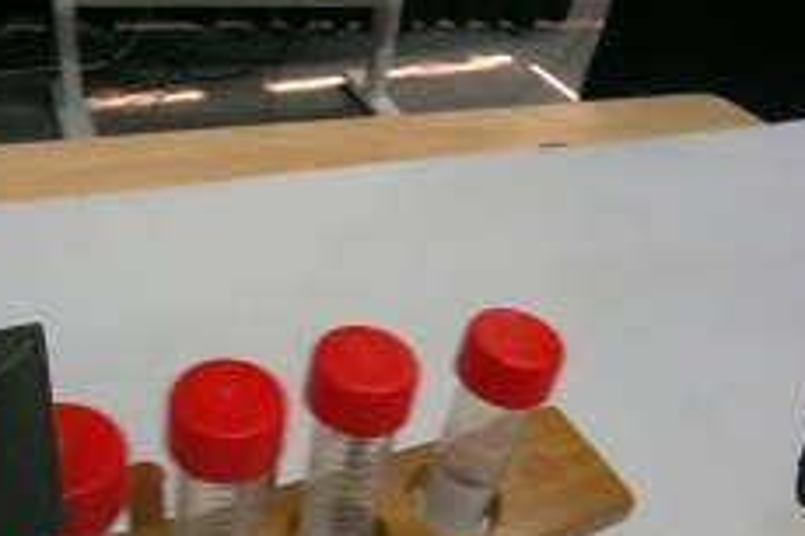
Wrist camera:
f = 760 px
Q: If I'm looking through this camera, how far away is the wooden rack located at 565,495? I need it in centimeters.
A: 18.6 cm.
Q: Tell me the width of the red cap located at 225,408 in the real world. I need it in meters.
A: 0.018 m.
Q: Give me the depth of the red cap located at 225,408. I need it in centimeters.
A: 12.7 cm.
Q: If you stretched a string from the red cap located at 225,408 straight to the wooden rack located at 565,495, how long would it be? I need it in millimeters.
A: 97 mm.
